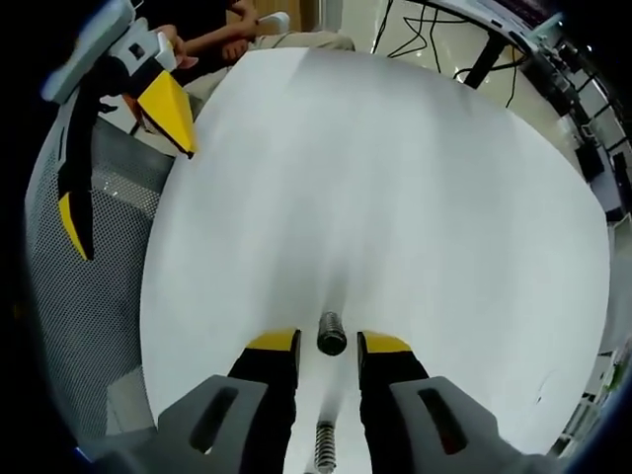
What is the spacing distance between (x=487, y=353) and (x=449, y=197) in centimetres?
16.7

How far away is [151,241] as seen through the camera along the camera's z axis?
167 mm

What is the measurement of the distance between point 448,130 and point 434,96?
0.063 metres

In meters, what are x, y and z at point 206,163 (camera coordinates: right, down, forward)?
(-0.120, -0.080, 0.180)

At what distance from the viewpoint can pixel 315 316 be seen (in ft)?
0.508

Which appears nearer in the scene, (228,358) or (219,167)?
(228,358)

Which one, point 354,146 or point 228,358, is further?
point 354,146

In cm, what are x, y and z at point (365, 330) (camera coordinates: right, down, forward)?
(3.3, 7.0, 15.2)

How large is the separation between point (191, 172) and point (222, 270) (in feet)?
0.368

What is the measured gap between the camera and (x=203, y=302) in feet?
0.513

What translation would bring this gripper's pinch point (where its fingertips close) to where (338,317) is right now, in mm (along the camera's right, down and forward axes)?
(7, -5, 24)

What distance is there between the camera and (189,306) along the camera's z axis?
0.510 feet

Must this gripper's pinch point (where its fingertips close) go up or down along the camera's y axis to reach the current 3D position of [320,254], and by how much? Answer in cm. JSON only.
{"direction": "up", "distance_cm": 5.2}

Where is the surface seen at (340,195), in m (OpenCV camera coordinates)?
(0.014, -0.039, 0.172)

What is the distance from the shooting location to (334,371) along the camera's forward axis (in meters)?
0.146

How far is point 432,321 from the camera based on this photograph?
15.2cm

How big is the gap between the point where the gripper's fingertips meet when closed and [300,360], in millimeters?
46

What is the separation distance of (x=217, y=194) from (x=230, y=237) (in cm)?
4.6

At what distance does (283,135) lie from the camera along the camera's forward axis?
0.183 m

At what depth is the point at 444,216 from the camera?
16.8cm

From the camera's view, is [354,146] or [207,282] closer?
[207,282]

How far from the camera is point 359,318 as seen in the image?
15.4cm

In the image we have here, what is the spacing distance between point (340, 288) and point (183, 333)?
0.503 ft

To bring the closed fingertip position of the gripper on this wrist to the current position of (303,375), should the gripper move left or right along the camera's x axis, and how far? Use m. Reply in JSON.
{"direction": "left", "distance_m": 0.020}

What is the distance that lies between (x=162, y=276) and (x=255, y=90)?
23.7 cm
